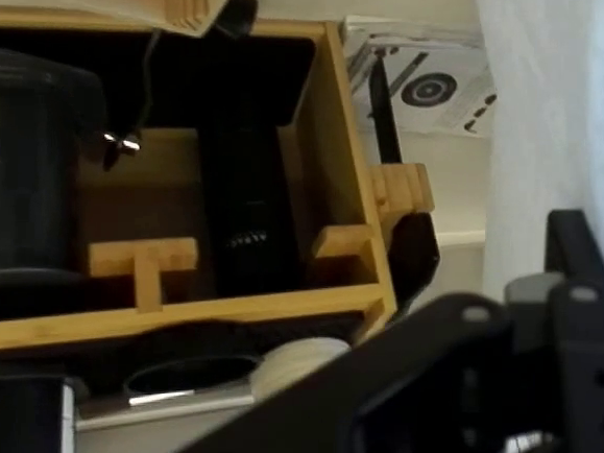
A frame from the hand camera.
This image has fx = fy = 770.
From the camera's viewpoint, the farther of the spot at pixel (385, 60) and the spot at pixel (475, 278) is the spot at pixel (475, 278).
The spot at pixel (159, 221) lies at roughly 21 inches from the camera.
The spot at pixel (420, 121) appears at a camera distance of 24 inches.
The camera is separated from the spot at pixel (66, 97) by 18 inches.
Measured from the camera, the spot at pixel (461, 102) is 23 inches away.
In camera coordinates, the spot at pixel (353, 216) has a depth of 18 inches.
